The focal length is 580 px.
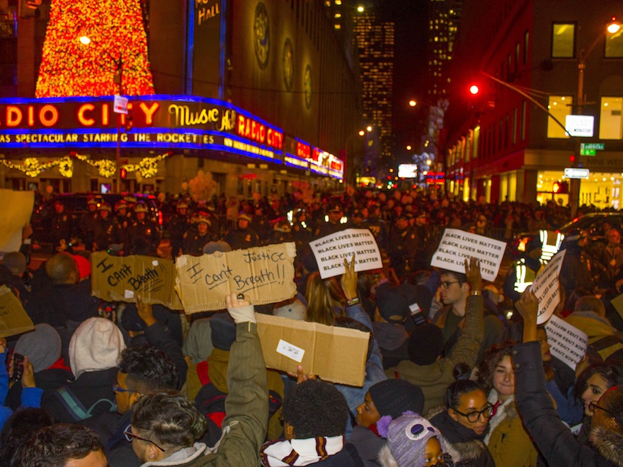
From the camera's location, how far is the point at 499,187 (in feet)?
147

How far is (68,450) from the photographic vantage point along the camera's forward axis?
2.22m

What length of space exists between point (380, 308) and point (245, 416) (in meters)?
2.36

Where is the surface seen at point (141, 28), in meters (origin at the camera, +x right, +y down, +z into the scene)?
(-9.28, -11.17, 31.13)

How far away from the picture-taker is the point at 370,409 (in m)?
3.50

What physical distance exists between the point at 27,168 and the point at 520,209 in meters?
27.3

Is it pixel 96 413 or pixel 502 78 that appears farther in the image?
pixel 502 78

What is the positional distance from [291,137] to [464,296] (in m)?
46.5

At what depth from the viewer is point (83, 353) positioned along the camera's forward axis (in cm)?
382

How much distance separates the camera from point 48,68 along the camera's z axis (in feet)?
104

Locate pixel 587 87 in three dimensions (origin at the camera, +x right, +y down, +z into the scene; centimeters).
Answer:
(1564, -827, 3308)

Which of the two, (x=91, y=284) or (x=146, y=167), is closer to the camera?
(x=91, y=284)

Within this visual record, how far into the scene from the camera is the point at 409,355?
4.18 meters

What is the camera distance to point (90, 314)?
500 cm

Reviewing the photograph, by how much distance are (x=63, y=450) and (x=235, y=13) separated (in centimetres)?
3517

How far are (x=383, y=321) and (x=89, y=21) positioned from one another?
1217 inches

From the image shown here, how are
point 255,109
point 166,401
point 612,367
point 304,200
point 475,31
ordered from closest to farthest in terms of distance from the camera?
point 166,401 < point 612,367 < point 304,200 < point 255,109 < point 475,31

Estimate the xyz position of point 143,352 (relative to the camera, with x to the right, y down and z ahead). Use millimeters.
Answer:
(-991, 701, 3367)

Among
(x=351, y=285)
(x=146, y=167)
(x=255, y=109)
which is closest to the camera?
(x=351, y=285)

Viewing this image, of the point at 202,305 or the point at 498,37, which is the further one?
the point at 498,37

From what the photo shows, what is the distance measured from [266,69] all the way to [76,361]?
40.5m

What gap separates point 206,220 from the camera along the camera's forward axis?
1122 cm

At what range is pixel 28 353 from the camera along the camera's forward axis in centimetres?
421
